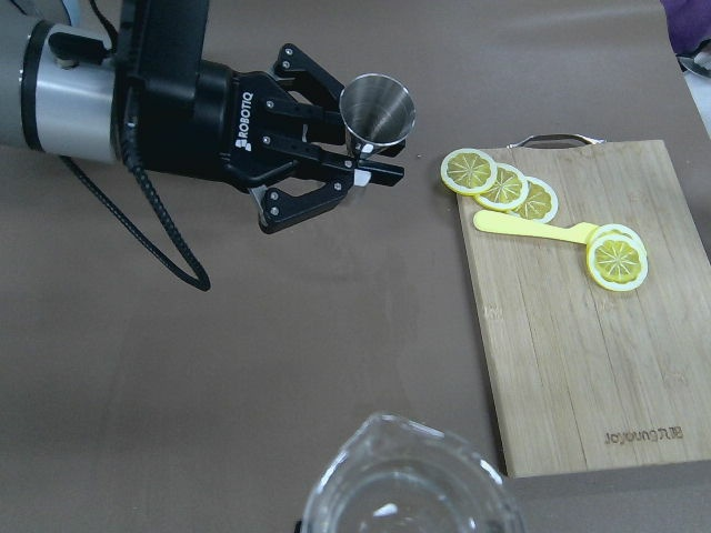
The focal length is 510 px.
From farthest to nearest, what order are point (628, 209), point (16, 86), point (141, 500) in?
point (628, 209) > point (141, 500) > point (16, 86)

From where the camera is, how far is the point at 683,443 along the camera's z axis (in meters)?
0.440

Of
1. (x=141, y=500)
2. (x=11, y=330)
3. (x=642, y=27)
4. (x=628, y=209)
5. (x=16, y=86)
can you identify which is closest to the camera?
(x=16, y=86)

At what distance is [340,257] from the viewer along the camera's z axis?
519 millimetres

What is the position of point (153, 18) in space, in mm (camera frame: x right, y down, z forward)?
(-99, -121, 251)

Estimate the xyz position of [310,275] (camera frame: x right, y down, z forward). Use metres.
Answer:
(-0.046, 0.011, 0.509)

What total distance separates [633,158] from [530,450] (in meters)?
0.336

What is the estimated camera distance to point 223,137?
31.0 centimetres

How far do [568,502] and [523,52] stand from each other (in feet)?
1.665

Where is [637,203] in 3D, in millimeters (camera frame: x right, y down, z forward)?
(291, -64, 533)

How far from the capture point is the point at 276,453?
443 millimetres

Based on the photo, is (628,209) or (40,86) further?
(628,209)

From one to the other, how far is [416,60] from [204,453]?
1.622 feet

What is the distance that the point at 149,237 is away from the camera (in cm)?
51.9

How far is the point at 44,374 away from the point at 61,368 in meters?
0.015

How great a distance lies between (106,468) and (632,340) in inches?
18.89

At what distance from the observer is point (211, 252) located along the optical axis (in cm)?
51.5

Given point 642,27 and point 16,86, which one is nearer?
point 16,86

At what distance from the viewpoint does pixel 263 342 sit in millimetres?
481

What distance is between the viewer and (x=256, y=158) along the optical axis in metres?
0.321

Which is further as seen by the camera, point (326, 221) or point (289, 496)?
point (326, 221)

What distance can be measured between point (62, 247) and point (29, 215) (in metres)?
0.054

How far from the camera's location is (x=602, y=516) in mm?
431
